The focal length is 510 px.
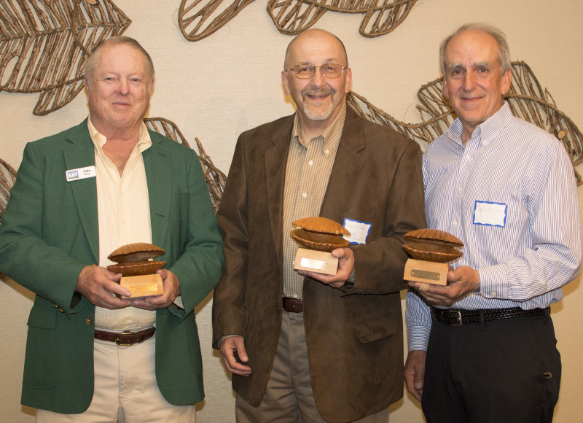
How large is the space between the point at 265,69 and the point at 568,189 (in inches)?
78.5

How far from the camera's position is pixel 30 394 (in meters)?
2.17

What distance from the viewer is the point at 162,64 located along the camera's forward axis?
131 inches

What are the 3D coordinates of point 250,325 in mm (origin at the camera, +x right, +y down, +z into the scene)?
(-192, 531, 2363)

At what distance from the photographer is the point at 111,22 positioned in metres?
3.24

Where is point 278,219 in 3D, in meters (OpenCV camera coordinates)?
(-0.06, 0.03, 2.31)

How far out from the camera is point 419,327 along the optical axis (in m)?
2.60

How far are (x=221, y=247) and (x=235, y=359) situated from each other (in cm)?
53

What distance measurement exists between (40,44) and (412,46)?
7.92 ft

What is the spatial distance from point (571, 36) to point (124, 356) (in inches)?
136

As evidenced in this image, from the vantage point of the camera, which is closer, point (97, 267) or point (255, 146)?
point (97, 267)

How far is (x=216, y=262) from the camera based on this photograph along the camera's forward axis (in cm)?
239

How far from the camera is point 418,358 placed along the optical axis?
101 inches

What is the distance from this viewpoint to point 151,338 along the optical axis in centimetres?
227

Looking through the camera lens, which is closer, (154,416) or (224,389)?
(154,416)

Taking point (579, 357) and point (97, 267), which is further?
point (579, 357)

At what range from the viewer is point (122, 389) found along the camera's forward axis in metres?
2.20

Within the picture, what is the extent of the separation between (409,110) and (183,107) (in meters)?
1.52

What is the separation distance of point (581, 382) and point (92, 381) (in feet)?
10.4

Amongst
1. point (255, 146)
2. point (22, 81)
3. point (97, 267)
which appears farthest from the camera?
point (22, 81)

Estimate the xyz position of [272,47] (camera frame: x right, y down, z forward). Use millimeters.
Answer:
(-123, -1087, 3354)

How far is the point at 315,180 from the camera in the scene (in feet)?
7.72

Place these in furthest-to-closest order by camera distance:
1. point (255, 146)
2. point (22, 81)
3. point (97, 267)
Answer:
point (22, 81)
point (255, 146)
point (97, 267)
